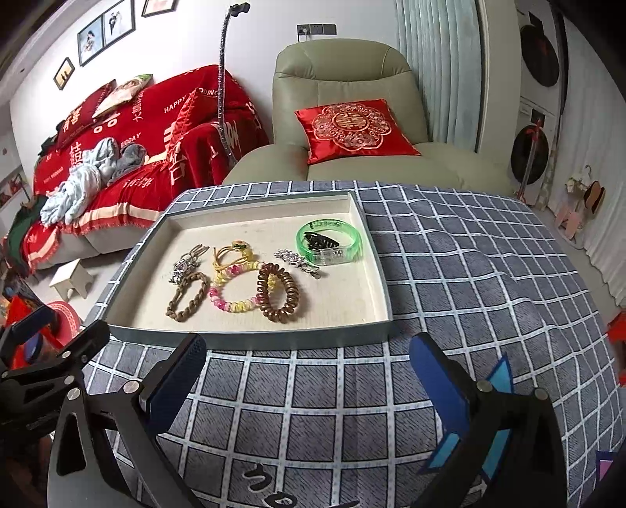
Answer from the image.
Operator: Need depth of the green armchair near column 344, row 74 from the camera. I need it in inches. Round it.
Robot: ~35 inches
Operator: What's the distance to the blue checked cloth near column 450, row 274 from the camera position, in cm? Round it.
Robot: ~24 centimetres
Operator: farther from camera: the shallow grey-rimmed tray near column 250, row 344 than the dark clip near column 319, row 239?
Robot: no
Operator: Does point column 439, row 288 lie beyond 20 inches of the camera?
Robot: no
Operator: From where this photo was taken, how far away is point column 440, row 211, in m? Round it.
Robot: ~0.33 metres
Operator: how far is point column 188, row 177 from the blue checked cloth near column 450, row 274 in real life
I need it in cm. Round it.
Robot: ~89 centimetres
